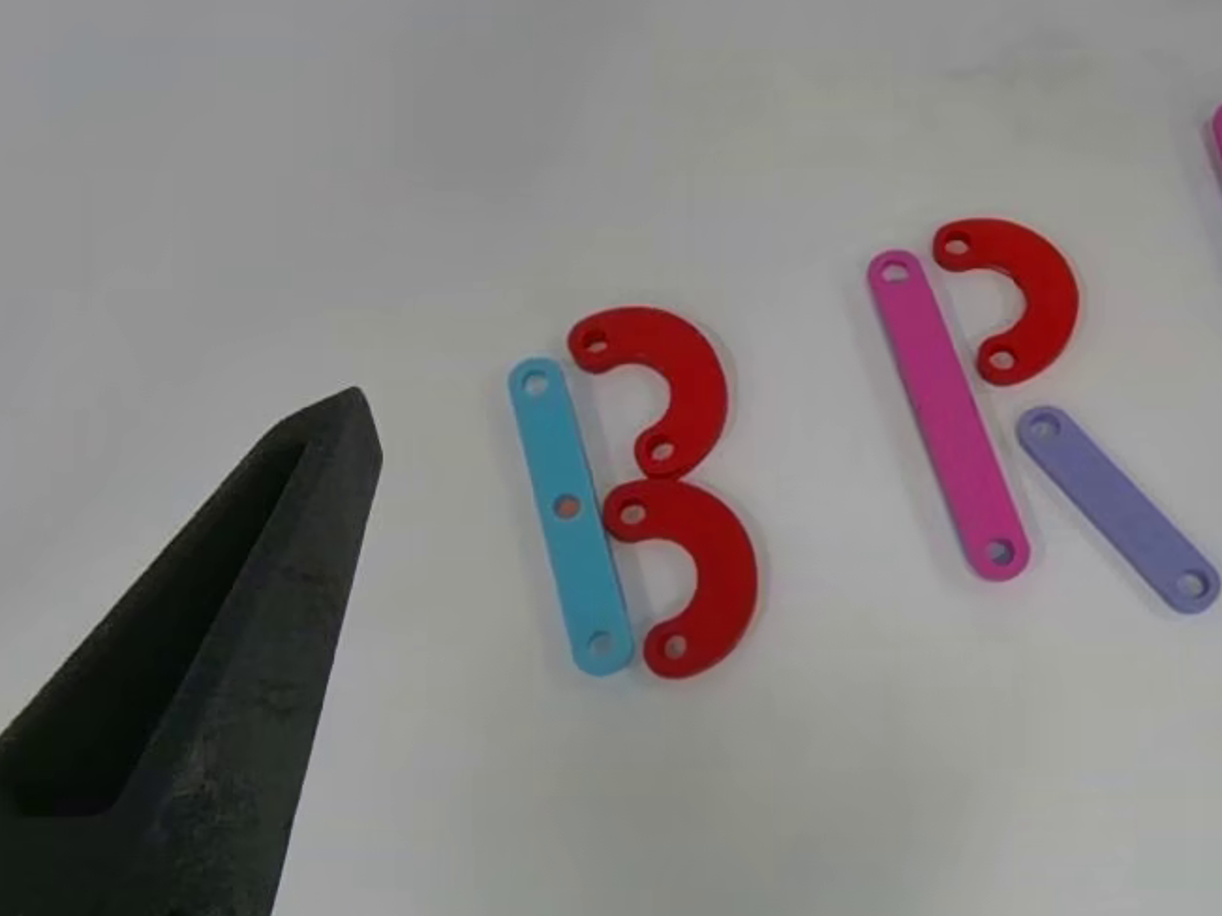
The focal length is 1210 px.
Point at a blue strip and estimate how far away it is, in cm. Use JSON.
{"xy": [535, 383], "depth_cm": 43.9}
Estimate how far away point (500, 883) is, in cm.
37.5
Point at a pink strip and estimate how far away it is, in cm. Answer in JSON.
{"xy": [952, 425], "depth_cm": 41.3}
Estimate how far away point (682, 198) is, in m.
0.477
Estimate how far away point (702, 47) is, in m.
0.508
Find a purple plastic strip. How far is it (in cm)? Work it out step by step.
Location: (1095, 481)
Endpoints: (1027, 413), (1209, 605)
Apparent span = sqrt((1209 - 1027)^2 + (605 - 413)^2) = 265 px
True span: about 8.8 cm
Distance from the camera = focal length * true span / apparent span = 1210 * 8.8 / 265 = 40.2 cm
